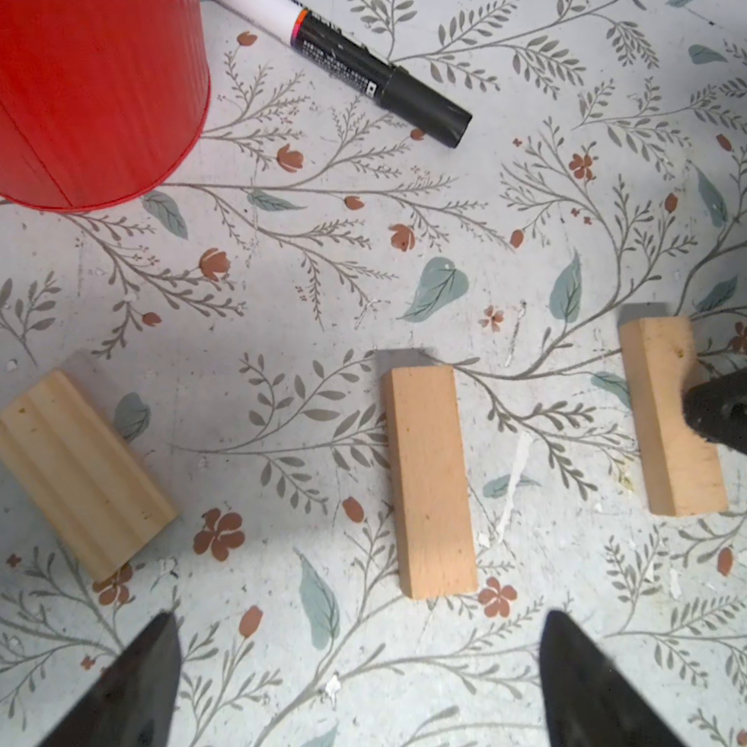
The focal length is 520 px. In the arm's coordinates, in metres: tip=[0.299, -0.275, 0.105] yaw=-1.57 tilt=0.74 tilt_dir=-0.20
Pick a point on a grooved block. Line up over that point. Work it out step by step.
Grooved block: pixel (78, 470)
Where the gripper would land: (307, 574)
Error right in the image ≈ -0.074 m
Error up in the image ≈ 0.032 m
Image right, in the arm's axes = (cos(yaw), sin(yaw)) = (cos(-1.57), sin(-1.57)) = (0.001, -1.000)
Image up, in the arm's axes = (-sin(yaw), cos(yaw)) = (1.000, 0.001)
Move = error right × image right + error up × image up = -0.074 × (0.001, -1.000) + 0.032 × (1.000, 0.001) = (0.032, 0.074) m
Goal = tip + move = (0.299, -0.275) + (0.032, 0.074) = (0.331, -0.201) m
Distance to move = √(0.032² + 0.074²) = 0.081 m
Already lined up (within 0.02 m)? 0.081 ≥ 0.02, so no
